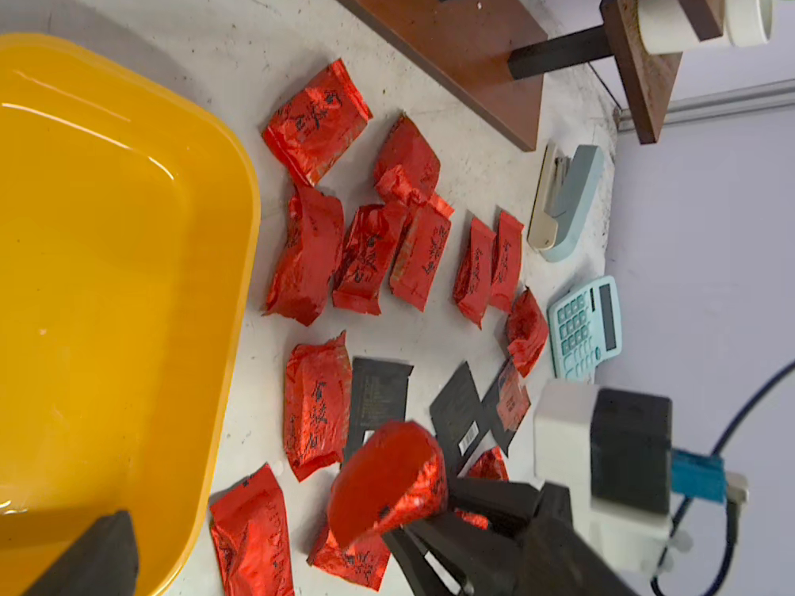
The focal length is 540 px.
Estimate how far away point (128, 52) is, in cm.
32.6
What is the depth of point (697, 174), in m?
0.85
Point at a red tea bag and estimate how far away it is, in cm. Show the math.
Position in the image: (314, 226)
Edges: (293, 318), (322, 193)
Apparent size = √((322 − 293)² + (318 − 193)²) = 128 px
True size ≈ 9.1 cm
Depth = focal length × true size ÷ apparent size = 540 × 9.1 ÷ 128 = 38.4 cm
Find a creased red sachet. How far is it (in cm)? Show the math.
Position in the image: (377, 219)
Edges: (353, 311), (382, 205)
Apparent size = √((382 − 353)² + (311 − 205)²) = 110 px
True size ≈ 8.5 cm
Depth = focal length × true size ÷ apparent size = 540 × 8.5 ÷ 110 = 41.7 cm
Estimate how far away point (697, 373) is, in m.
0.78
